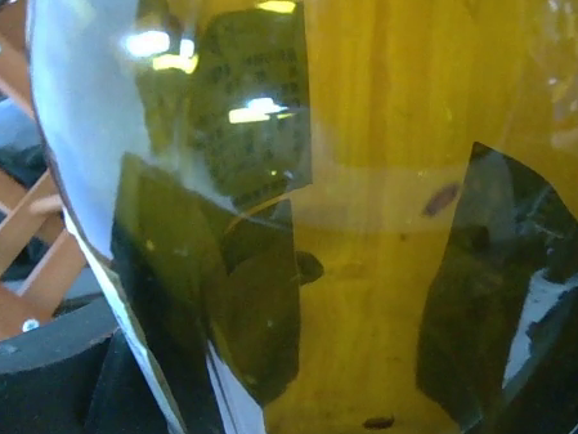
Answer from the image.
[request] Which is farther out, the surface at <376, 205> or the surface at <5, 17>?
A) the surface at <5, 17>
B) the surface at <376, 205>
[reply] A
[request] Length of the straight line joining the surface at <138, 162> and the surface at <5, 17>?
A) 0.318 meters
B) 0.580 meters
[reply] A
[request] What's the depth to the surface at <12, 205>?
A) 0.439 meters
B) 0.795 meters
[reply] A
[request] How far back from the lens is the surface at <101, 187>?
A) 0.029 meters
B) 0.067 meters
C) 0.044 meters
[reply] B
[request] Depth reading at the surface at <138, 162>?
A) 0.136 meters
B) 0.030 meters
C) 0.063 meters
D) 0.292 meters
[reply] C
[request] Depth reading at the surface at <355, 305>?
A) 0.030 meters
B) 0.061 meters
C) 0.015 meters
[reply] B
